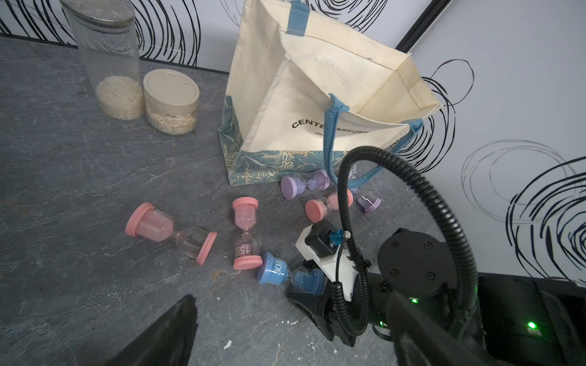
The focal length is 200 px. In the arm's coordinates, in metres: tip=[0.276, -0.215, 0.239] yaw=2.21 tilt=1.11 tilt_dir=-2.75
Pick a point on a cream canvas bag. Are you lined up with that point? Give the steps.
Cream canvas bag: pixel (301, 110)
Going straight down, the gripper lands at: (212, 319)
Error right in the image ≈ 0.049 m
Error up in the image ≈ 0.232 m
Image right, in the arm's axes = (cos(yaw), sin(yaw)) = (cos(2.21), sin(2.21)) = (-0.597, 0.803)
Image up, in the arm's axes = (-sin(yaw), cos(yaw)) = (-0.803, -0.597)
Move = error right * image right + error up * image up = 0.049 * (-0.597, 0.803) + 0.232 * (-0.803, -0.597) = (-0.216, -0.099) m
Target = tip + move = (0.276, -0.215) + (-0.216, -0.099) = (0.060, -0.314) m
Distance to move = sqrt((-0.216)^2 + (-0.099)^2) = 0.238 m
Lined up (within 0.02 m)? 0.238 >= 0.02, so no
